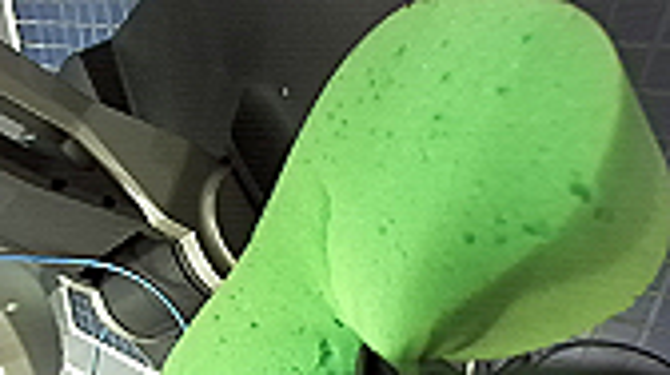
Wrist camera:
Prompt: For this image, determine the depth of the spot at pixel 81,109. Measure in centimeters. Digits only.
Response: 23.1

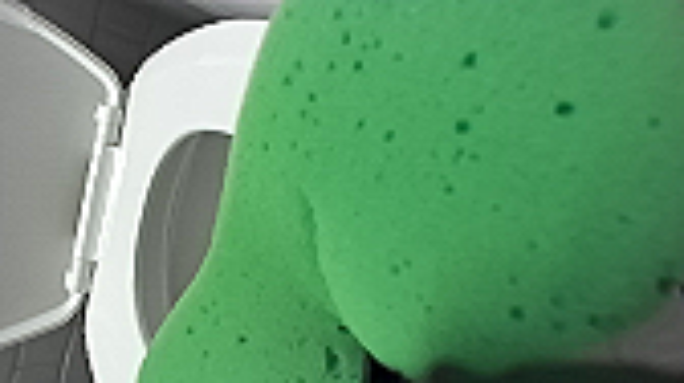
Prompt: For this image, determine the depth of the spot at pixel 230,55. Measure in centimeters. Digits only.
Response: 28.2

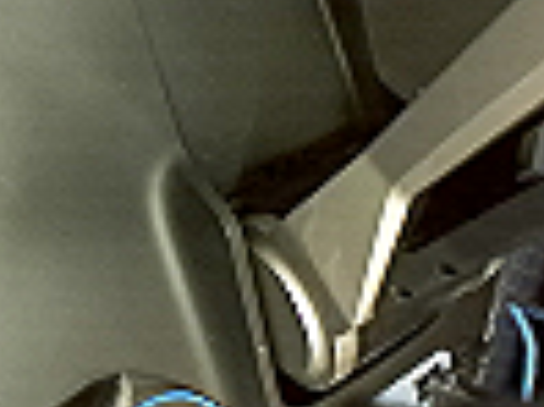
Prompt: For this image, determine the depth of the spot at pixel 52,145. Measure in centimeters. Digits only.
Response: 28.1

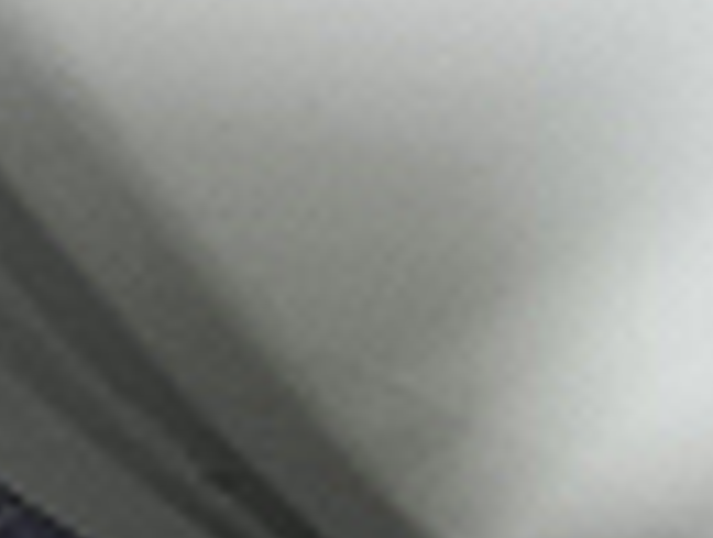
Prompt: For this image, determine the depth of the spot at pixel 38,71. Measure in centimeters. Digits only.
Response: 7.1

